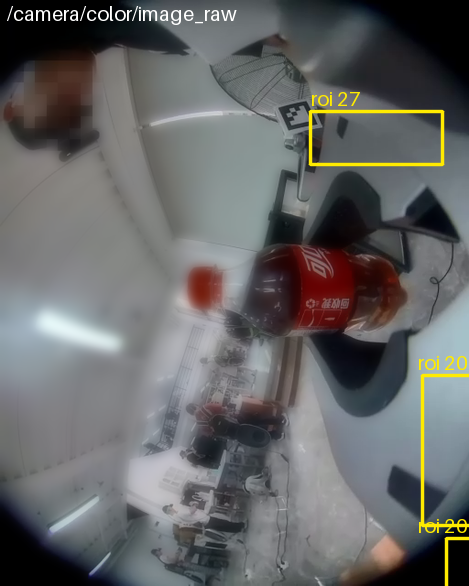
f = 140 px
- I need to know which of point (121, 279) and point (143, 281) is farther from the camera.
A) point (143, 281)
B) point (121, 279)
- A)
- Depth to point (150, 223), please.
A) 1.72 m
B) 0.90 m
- A)
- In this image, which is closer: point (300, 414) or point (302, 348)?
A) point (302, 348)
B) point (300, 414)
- B)
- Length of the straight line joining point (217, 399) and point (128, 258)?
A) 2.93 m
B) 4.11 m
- B)
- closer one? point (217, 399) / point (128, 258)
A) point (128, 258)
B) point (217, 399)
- A)
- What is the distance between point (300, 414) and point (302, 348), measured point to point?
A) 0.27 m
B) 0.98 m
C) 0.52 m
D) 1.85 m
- B)
